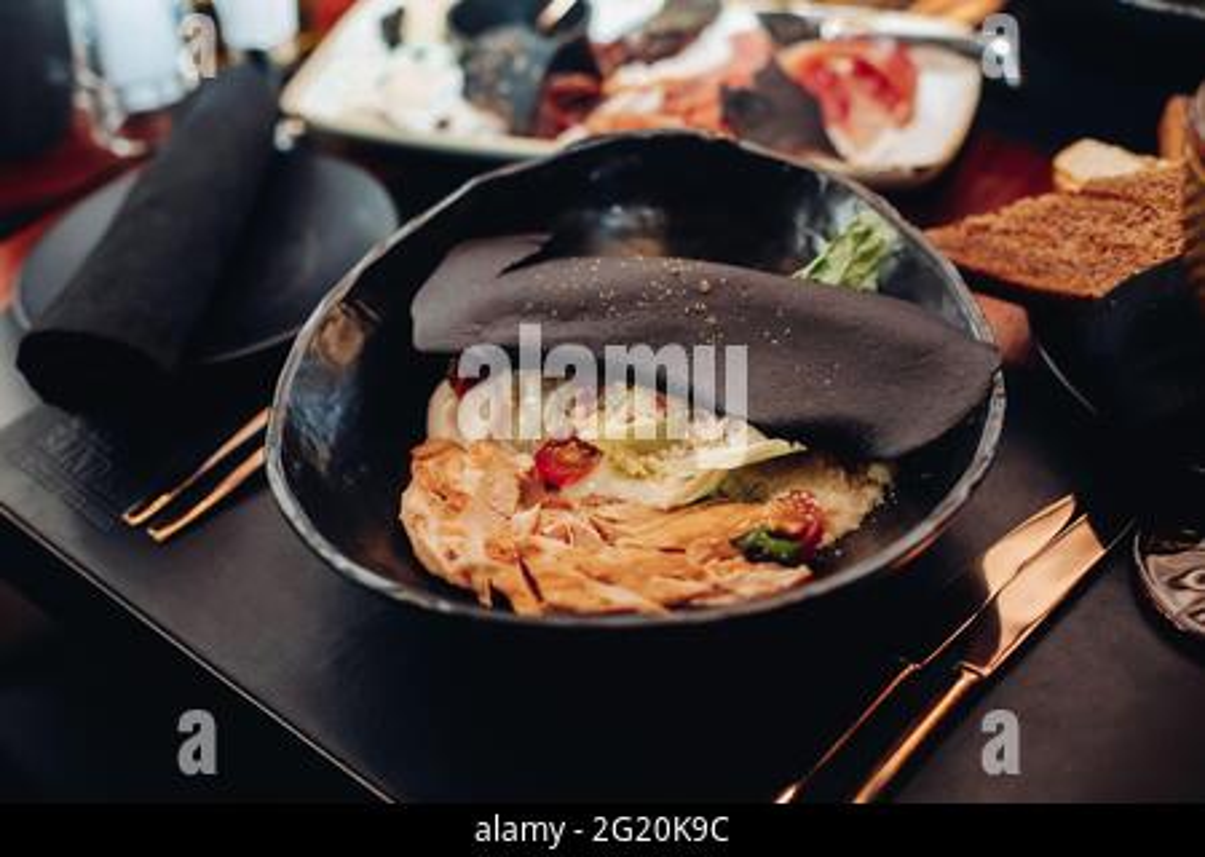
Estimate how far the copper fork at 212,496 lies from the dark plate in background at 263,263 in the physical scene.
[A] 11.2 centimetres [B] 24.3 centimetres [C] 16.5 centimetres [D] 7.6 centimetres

[A] 11.2 centimetres

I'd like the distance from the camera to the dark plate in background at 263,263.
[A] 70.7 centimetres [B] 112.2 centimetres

[A] 70.7 centimetres

